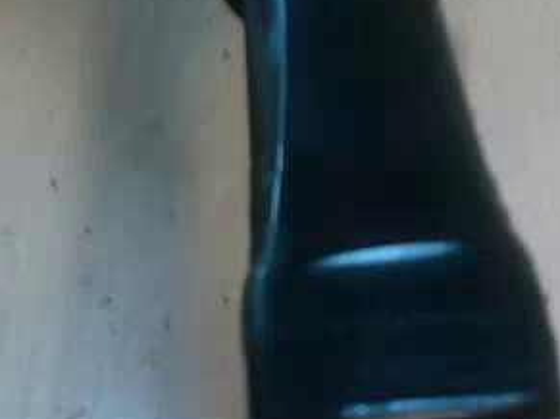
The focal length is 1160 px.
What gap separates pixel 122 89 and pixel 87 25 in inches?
0.77

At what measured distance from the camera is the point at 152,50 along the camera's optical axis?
11.24 inches

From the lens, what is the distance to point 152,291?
0.257 m

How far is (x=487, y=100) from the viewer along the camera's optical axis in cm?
28.2

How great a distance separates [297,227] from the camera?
0.103 m

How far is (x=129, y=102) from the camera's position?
279 millimetres

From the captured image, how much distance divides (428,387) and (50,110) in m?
0.199

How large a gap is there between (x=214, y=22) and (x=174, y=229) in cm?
5.7

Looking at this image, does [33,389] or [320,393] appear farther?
[33,389]

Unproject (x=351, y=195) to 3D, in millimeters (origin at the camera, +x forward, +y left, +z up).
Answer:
(104, -6, 1)

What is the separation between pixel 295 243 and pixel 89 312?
0.159 metres

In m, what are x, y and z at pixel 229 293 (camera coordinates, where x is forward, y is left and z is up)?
(0.257, 0.011, -0.018)

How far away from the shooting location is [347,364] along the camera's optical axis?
3.71 inches

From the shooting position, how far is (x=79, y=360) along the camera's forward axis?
24.9cm

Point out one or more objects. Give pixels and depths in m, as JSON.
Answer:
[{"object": "handle", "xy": [380, 177], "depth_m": 0.105}]

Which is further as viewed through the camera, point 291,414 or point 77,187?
point 77,187

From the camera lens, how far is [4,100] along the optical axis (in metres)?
0.278

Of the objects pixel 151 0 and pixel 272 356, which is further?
pixel 151 0
